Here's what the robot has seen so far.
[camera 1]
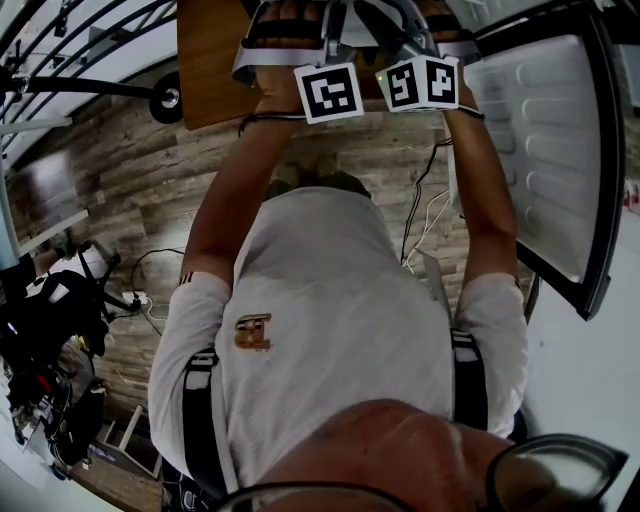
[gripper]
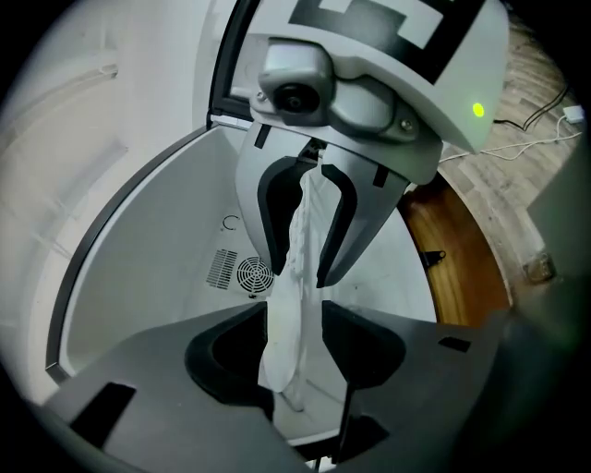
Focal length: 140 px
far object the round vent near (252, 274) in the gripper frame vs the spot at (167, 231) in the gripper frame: The round vent near (252, 274) in the gripper frame.
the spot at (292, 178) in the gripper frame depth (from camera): 11.1 cm.
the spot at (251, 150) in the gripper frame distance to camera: 9.7 cm.
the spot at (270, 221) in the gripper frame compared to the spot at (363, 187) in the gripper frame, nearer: The spot at (363, 187) in the gripper frame.
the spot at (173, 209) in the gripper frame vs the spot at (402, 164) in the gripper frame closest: The spot at (402, 164) in the gripper frame.
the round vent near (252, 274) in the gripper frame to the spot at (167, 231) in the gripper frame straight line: 20.1 cm.
